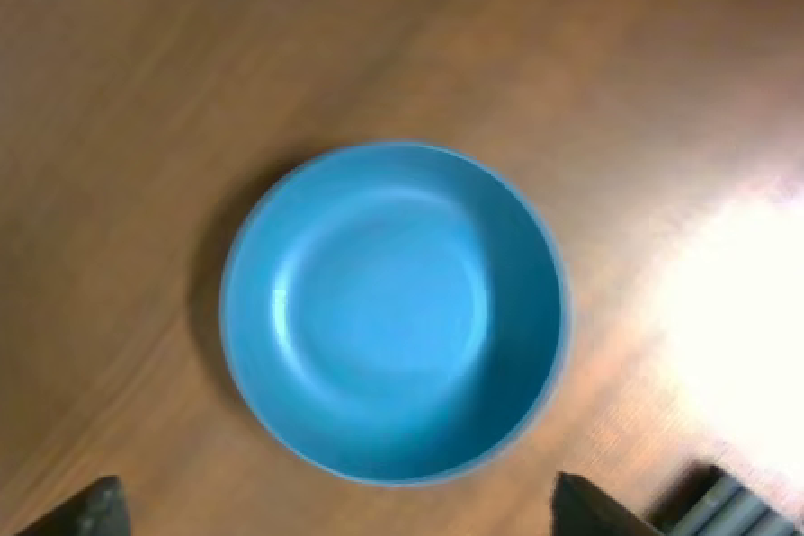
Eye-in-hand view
Operator: how wide would u say the blue bowl at [394, 299] is
Report lengths in cm. Answer in JSON.
Robot: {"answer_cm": 21.2}
Operator: Distance of the blue bowl at [394, 299] from the lens (cm)? Answer in JSON.
Robot: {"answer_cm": 38.9}
